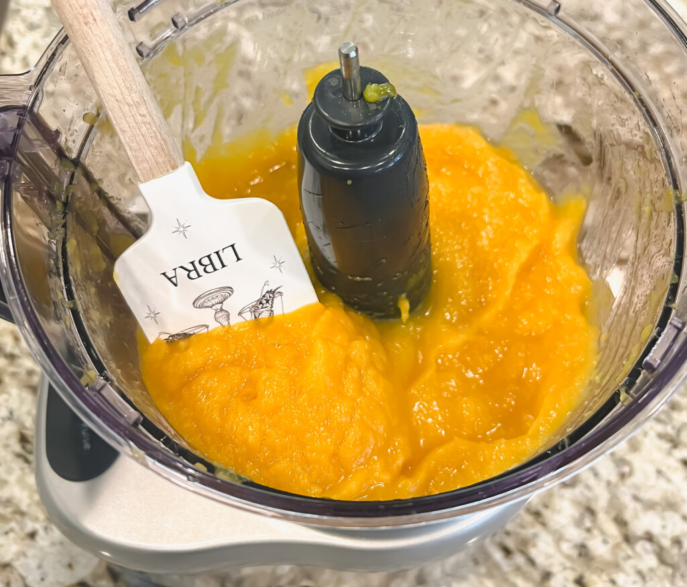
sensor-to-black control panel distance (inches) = 14.1
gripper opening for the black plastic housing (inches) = 1.9
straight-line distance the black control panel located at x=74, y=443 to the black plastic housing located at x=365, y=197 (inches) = 6.0
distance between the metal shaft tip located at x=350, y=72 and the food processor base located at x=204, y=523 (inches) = 7.0
